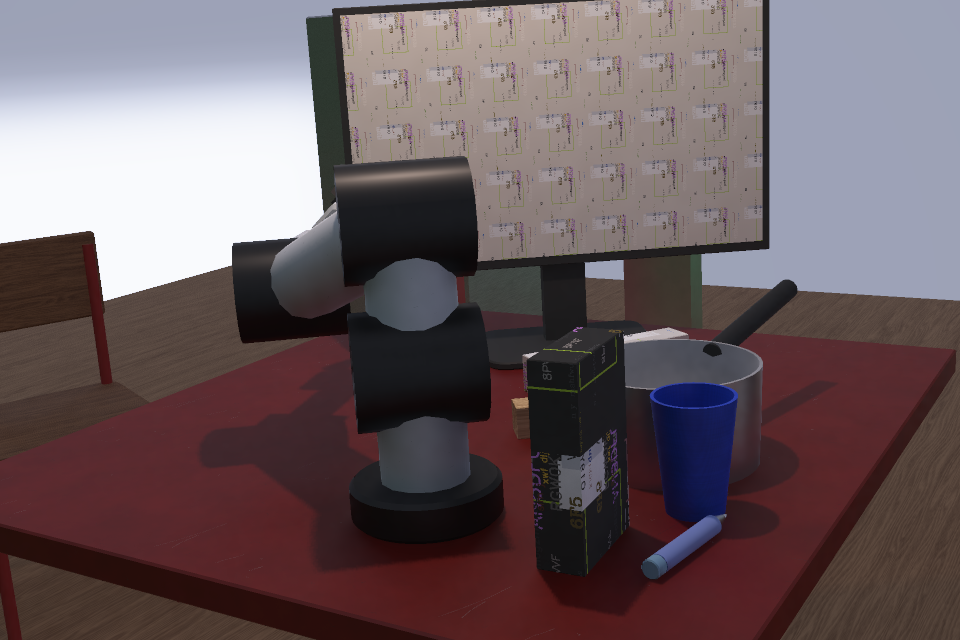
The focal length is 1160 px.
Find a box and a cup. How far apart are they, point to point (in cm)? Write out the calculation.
Box: pixel (578, 448), depth ≈ 85.2 cm
Cup: pixel (694, 446), depth ≈ 93.8 cm
Difference across the image ≈ 10.2 cm
Depth difference = 93.8 - 85.2 = 8.6 cm
Distance = √(difference across the image² + depth difference²) = √(10.2² + 8.6²) = 13.3 cm
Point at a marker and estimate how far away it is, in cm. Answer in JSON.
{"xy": [682, 546], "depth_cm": 88.7}
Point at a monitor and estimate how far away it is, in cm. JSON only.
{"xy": [572, 129], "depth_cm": 144.5}
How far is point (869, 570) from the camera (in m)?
2.71
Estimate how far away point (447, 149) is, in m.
1.44
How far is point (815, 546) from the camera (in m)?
0.91
